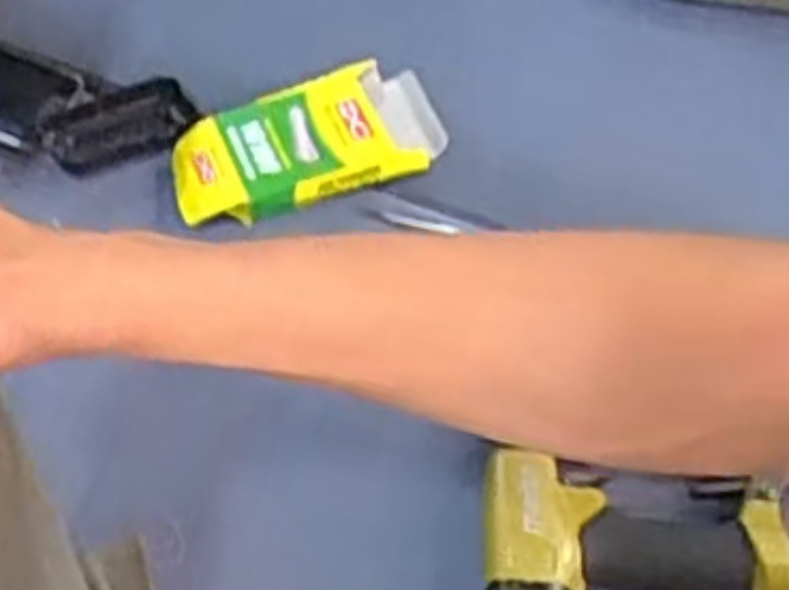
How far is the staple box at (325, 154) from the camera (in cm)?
88.9
